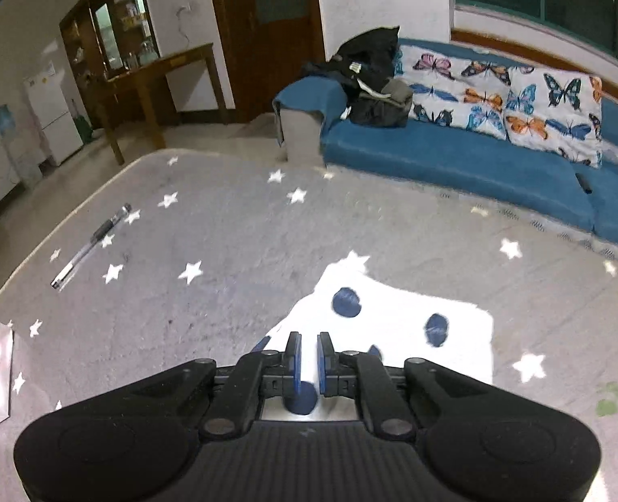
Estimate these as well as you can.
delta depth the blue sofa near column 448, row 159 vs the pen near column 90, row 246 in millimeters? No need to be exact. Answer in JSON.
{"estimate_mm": 660}
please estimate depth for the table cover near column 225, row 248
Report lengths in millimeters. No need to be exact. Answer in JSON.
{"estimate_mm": 260}
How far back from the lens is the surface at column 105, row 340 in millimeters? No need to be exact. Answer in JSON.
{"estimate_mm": 200}
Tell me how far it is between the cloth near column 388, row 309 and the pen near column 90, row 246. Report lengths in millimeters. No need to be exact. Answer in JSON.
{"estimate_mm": 337}
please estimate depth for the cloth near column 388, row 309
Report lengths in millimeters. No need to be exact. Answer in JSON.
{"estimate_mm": 169}
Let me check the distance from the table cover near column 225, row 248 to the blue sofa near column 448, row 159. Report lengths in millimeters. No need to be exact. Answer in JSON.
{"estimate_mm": 954}
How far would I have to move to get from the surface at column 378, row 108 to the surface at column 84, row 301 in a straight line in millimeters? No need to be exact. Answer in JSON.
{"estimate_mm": 1211}
